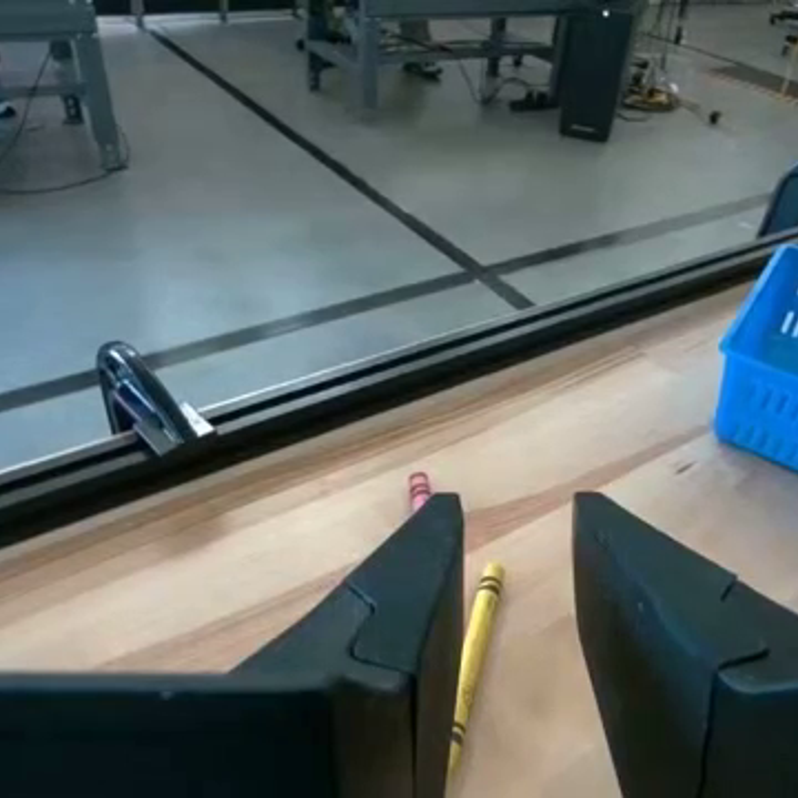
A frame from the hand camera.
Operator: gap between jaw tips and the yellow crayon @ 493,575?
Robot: approx 17.9 cm
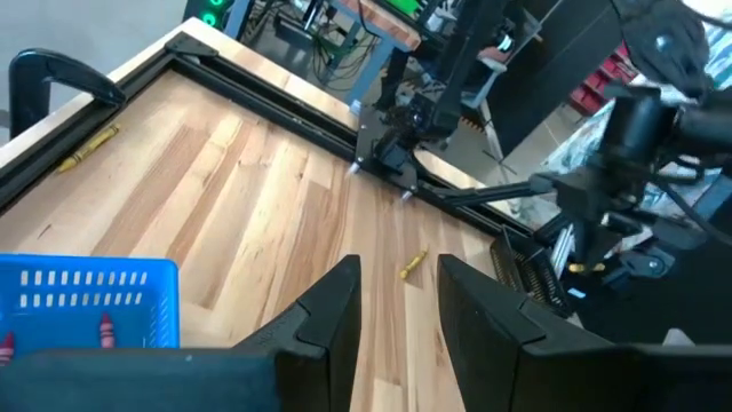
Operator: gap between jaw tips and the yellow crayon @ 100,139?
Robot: approx 42.0 cm
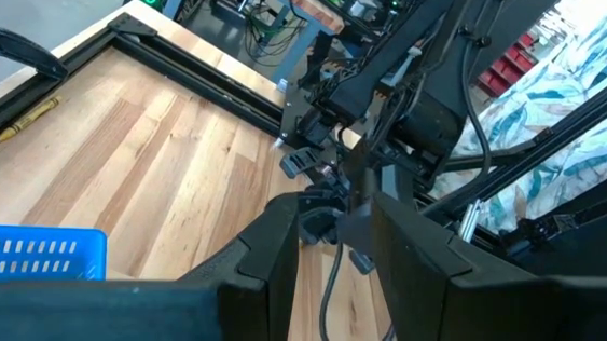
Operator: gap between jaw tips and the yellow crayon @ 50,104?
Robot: approx 43.5 cm
